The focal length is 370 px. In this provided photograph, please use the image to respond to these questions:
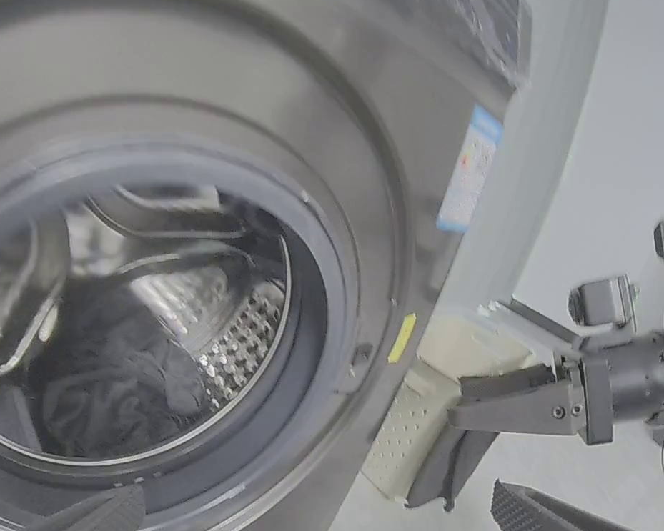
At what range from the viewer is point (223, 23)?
0.159 metres

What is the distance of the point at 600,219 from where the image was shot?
2.001 meters

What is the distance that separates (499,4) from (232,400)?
466mm

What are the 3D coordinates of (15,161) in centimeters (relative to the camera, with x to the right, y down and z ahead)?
(-13.5, -4.8, 12.6)

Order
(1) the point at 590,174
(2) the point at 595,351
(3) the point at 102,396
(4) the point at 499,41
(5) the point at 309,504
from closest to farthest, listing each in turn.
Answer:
(2) the point at 595,351 < (4) the point at 499,41 < (3) the point at 102,396 < (5) the point at 309,504 < (1) the point at 590,174

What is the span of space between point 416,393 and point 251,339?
0.332 m

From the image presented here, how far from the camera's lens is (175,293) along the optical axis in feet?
1.768

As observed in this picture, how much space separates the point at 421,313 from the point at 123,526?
35.0cm

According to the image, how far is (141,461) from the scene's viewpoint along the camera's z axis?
1.056 ft

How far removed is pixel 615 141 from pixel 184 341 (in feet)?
8.322

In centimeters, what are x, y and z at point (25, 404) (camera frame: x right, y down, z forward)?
(-38.6, 16.8, 35.7)

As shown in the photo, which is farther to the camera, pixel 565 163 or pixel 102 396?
pixel 565 163

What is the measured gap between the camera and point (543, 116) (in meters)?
1.648

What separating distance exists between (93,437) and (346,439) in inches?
11.49

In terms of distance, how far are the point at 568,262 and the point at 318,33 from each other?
2.470m

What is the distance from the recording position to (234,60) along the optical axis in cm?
17.3

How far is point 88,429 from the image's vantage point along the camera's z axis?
1.103 ft

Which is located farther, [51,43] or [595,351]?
[595,351]

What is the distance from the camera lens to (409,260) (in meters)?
0.338

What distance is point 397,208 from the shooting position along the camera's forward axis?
29.8 cm

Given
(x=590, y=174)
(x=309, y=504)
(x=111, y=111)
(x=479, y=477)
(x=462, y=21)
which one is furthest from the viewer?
(x=590, y=174)

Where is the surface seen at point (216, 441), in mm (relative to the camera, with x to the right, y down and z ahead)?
(-123, 186, 356)

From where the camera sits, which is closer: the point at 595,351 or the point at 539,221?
the point at 595,351
